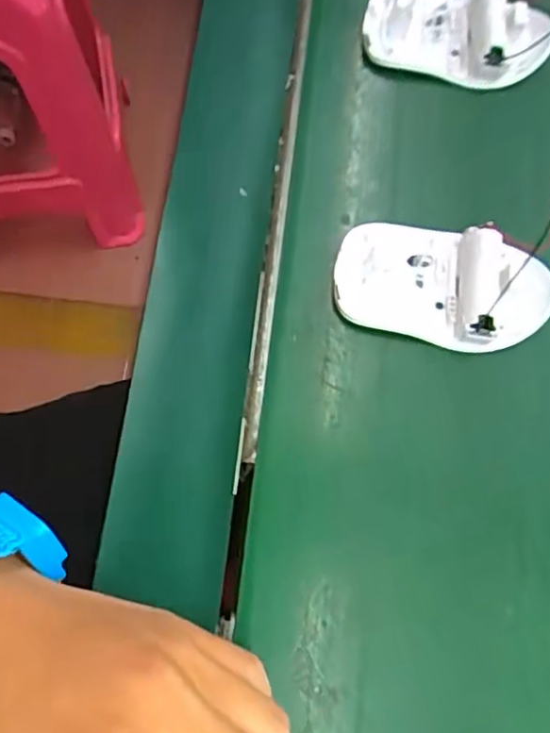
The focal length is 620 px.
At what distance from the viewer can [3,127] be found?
1.225 metres

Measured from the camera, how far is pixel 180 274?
0.276m

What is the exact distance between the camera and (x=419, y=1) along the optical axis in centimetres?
34.2

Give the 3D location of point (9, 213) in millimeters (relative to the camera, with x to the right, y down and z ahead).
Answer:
(-459, -263, 1076)

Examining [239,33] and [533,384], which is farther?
[239,33]

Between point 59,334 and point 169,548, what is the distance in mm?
1002

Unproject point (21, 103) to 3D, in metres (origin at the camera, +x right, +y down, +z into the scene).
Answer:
(-0.524, -0.542, 1.298)

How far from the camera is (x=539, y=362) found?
0.286m

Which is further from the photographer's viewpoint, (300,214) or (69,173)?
(69,173)

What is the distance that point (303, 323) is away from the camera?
286 millimetres

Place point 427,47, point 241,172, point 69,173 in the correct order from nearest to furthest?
point 241,172, point 427,47, point 69,173

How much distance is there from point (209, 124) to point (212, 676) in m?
0.255

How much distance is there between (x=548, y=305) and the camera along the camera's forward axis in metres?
0.286

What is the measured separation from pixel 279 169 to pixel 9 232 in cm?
94.7

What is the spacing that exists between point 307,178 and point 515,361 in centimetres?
13.8

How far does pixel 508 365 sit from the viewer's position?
11.21 inches

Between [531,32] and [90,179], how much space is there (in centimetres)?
84.7

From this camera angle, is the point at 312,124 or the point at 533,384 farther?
the point at 312,124

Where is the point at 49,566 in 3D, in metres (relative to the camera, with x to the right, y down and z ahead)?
(-0.079, 0.070, 0.211)

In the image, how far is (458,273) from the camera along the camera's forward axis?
0.296 meters

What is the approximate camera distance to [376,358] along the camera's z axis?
0.283 metres

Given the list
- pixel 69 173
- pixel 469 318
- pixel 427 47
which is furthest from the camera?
pixel 69 173
